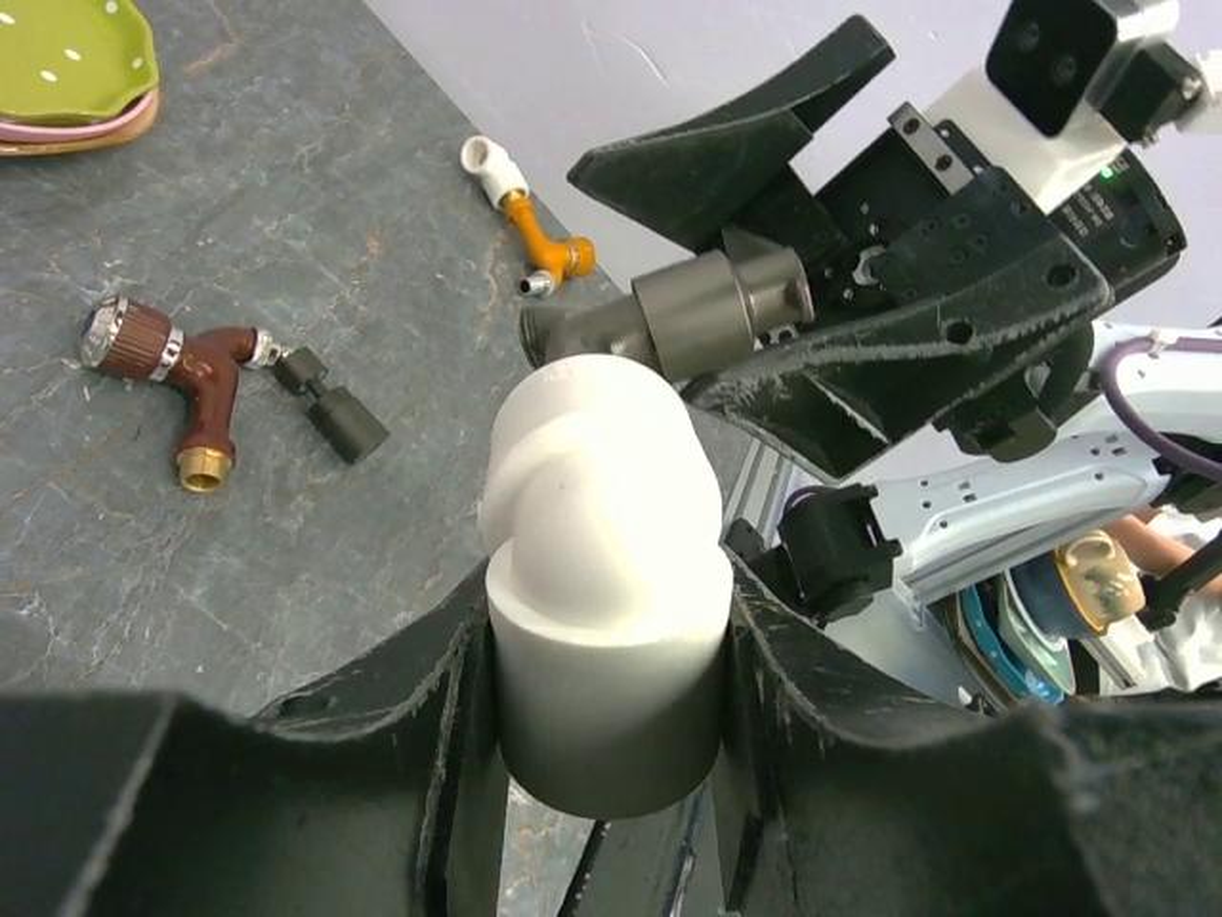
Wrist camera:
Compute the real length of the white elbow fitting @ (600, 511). Approximately 71 mm.
